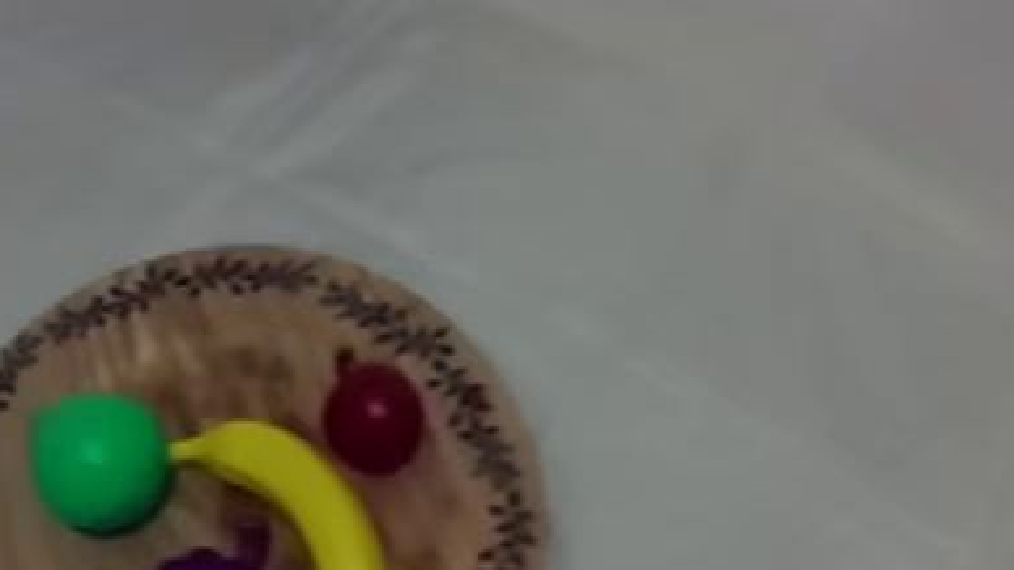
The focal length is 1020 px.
0.019m of clearance, enough for the small red fruit? Return a boolean.

False

